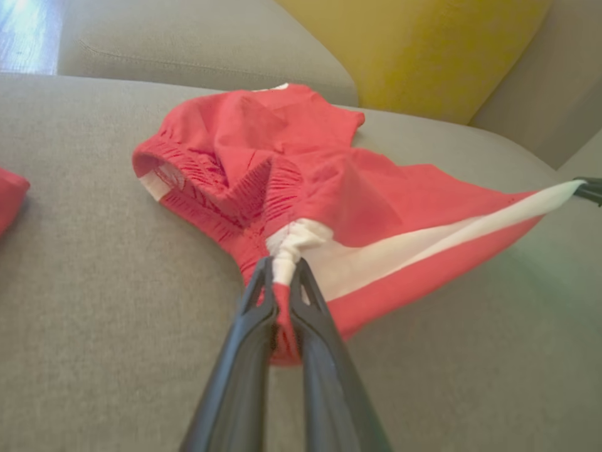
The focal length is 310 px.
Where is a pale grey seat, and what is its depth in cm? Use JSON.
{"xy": [221, 44], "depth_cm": 52.2}
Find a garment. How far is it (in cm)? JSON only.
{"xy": [248, 164], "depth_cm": 17.5}
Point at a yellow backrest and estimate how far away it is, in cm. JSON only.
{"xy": [427, 52], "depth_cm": 58.9}
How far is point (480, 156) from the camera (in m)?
0.448
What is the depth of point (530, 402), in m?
0.210
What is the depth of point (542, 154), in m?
0.678
